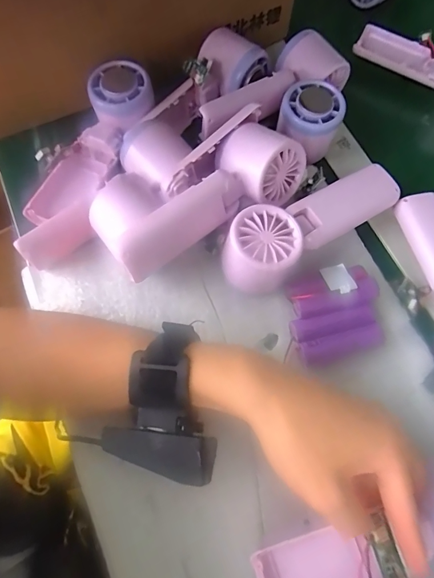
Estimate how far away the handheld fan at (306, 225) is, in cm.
29.9
